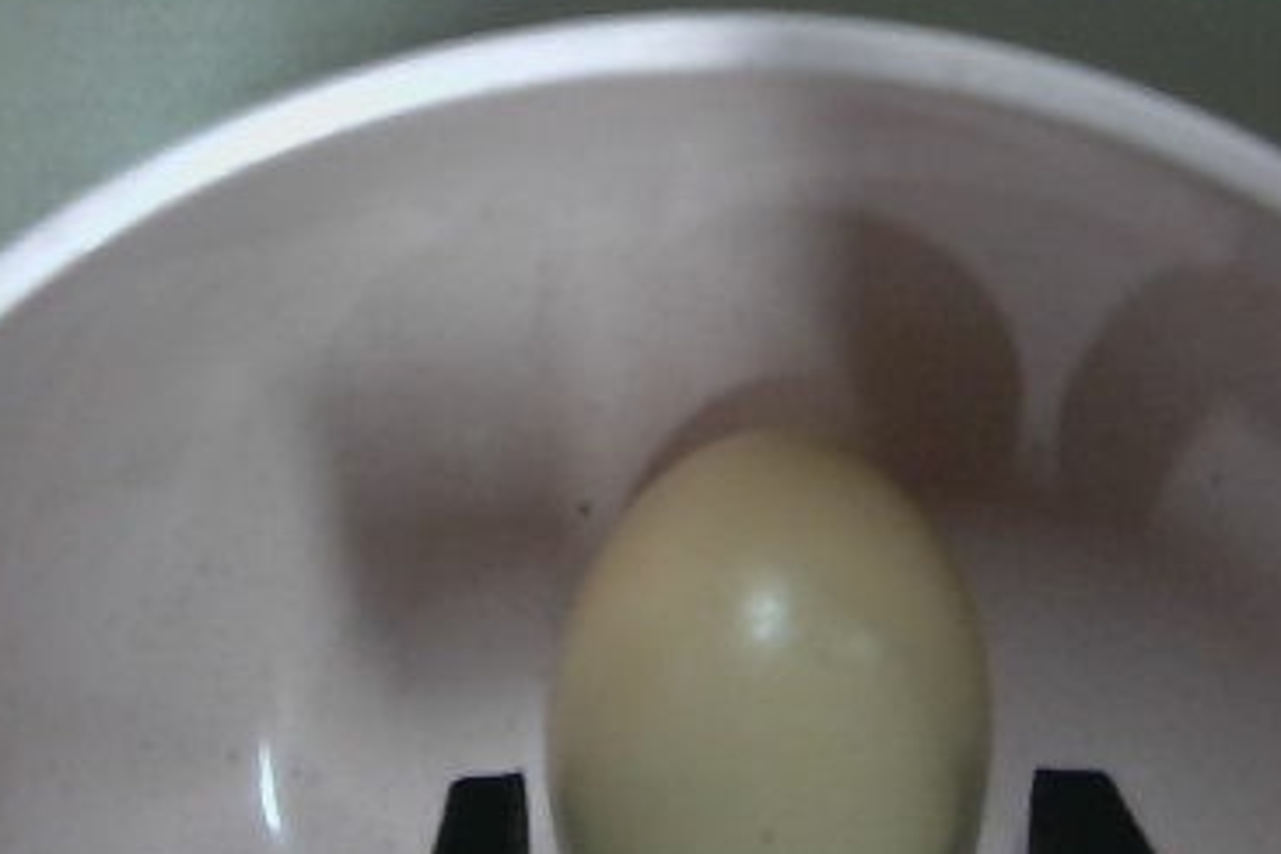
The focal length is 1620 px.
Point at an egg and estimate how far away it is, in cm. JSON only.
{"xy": [768, 712], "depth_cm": 14.2}
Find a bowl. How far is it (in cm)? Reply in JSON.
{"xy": [106, 649], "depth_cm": 15.3}
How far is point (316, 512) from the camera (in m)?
0.164
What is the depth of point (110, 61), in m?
0.165
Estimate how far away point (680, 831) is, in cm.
14.1
